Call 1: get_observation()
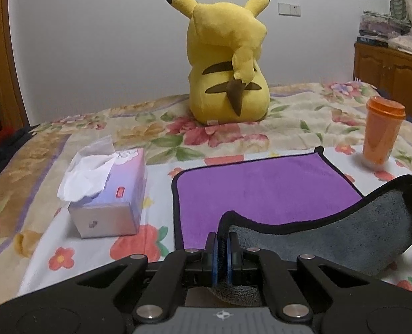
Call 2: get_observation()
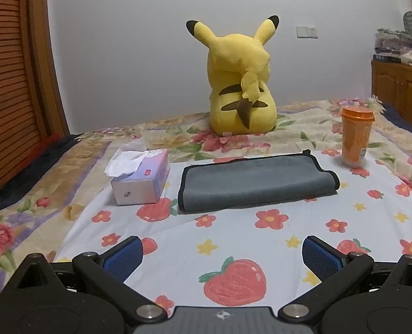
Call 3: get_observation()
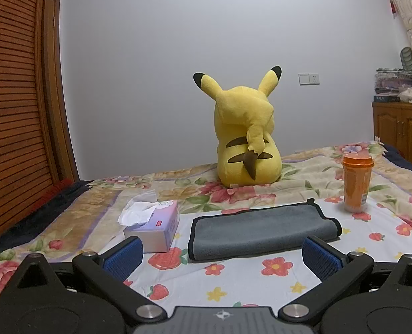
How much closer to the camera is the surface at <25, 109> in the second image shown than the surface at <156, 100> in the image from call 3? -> 1074 millimetres.
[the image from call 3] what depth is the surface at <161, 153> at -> Around 1913 millimetres.
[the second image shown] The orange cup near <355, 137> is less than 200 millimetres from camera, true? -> No.
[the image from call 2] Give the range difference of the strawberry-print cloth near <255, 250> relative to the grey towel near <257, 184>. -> Around -134 millimetres.
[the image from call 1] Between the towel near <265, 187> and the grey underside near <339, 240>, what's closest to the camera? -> The grey underside.
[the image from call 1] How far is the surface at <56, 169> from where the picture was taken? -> Around 519 millimetres.
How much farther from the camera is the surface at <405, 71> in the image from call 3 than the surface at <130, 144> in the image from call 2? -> 794 millimetres.
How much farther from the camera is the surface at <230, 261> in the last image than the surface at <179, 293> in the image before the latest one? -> 147 millimetres.
